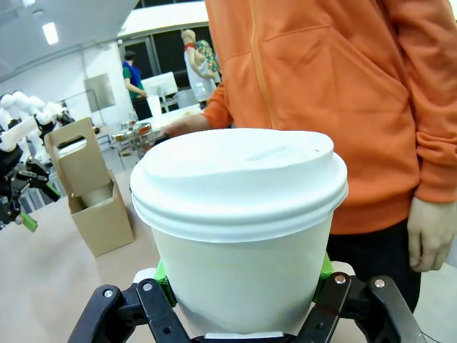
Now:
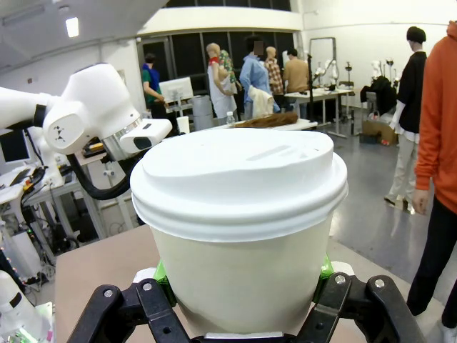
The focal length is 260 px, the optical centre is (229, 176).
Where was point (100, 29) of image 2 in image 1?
[79, 34]
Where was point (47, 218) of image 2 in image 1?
hidden
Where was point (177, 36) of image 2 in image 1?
[158, 35]
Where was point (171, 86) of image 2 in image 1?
[153, 82]
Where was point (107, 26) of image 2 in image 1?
[85, 29]
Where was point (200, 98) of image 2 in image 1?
[184, 91]
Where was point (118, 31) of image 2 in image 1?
[97, 34]
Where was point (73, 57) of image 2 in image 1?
[56, 65]
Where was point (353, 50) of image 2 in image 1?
hidden
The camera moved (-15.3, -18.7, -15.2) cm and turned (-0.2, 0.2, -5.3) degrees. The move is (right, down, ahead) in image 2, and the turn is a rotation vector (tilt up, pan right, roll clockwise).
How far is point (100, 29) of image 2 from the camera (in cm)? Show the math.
Same point in image 1: (79, 34)
Lens distortion: too large to triangulate
Depth ≈ 400.5 cm
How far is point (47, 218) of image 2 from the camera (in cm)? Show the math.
Same point in image 1: hidden, so can't triangulate
Depth ≈ 220.5 cm
